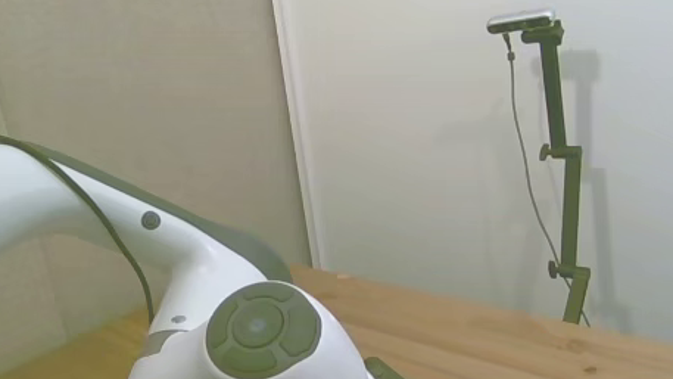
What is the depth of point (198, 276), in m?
0.446
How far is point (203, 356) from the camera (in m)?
0.355
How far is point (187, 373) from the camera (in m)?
0.370
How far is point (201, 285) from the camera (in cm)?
43.8
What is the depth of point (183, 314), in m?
0.422
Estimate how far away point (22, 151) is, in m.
0.386
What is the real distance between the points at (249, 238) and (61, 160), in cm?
15.2
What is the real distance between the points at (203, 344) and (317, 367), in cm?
7.3
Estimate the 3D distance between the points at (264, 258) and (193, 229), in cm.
6.1
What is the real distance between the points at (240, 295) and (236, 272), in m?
0.079
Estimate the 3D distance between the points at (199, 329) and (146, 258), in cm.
11.2
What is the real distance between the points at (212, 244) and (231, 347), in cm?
12.9
